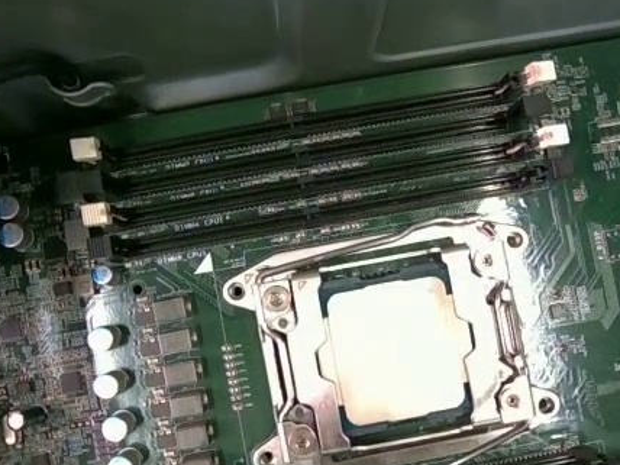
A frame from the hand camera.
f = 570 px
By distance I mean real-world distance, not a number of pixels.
range pixel (588, 260) to pixel (244, 38) - 13 cm
pixel (244, 38) vs pixel (588, 260) nearer - pixel (244, 38)
est. distance pixel (223, 144) to pixel (564, 93) - 12 cm
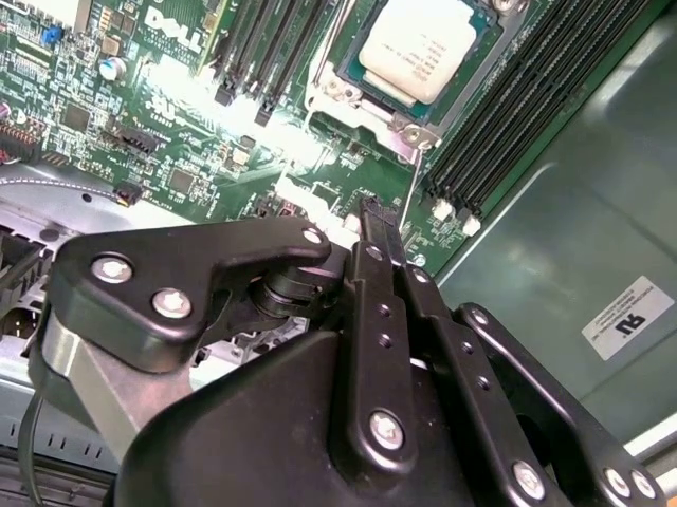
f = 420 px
range pixel (126, 409) to pixel (638, 211) - 18 cm
pixel (640, 456) vs pixel (116, 220) nearer - pixel (640, 456)
est. distance pixel (640, 456) to pixel (116, 220) - 28 cm
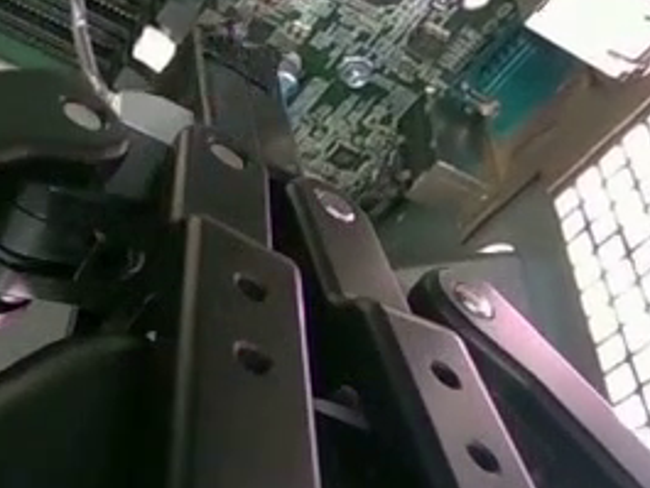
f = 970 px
range pixel (175, 290) to pixel (239, 172) - 3 cm
pixel (175, 290) vs pixel (239, 172) nearer - pixel (175, 290)
est. distance pixel (84, 180) to pixel (624, 141) - 12 cm
